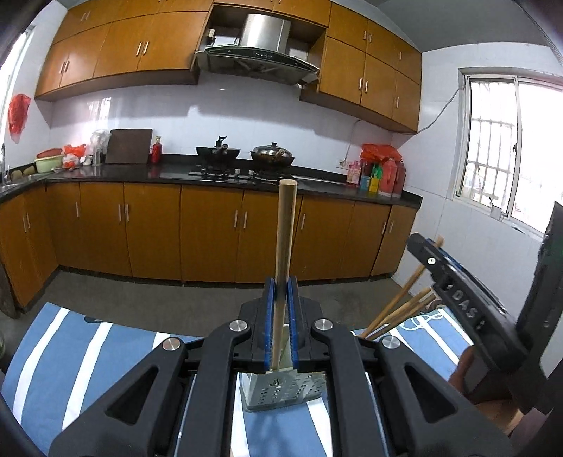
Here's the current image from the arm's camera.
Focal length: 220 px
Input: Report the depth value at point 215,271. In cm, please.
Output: ~141.7 cm
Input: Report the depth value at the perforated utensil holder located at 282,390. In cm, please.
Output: ~22.5 cm
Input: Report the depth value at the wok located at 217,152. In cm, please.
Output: ~127.2 cm
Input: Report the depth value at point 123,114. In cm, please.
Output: ~127.5 cm
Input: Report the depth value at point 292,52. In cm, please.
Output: ~146.4 cm
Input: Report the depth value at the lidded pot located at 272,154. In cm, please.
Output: ~142.0 cm
